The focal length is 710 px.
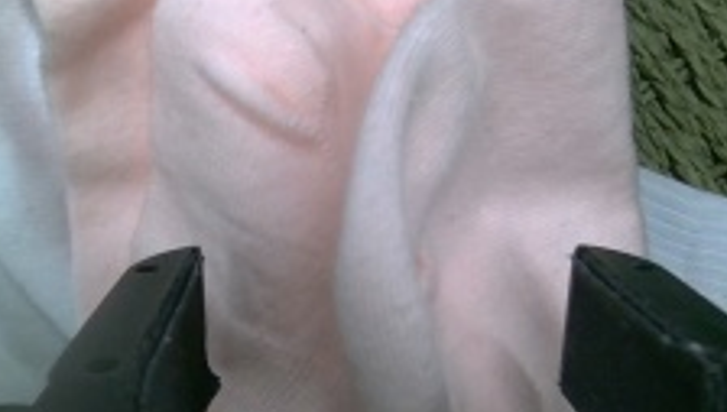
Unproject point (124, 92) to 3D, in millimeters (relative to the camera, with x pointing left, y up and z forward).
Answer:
(37, 17, 108)

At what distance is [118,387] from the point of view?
0.212ft

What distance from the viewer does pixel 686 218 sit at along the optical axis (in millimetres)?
165

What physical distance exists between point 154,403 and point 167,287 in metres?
0.018

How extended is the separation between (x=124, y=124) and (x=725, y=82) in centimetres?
14.6

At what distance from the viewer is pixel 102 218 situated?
0.115 meters

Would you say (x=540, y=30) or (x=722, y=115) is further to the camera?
(x=722, y=115)

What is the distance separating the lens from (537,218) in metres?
0.112

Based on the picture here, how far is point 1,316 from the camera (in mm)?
136

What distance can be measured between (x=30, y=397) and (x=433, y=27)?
0.103m

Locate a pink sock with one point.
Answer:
(319, 176)

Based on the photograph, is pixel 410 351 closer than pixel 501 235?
Yes

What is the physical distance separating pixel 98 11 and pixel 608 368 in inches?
3.32

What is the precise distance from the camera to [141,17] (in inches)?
4.17

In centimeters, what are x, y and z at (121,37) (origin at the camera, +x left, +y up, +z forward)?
(3.7, 2.5, 10.6)

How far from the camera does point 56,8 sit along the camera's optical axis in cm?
10.1

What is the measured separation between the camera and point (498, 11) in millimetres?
102

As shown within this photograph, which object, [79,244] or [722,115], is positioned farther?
[722,115]
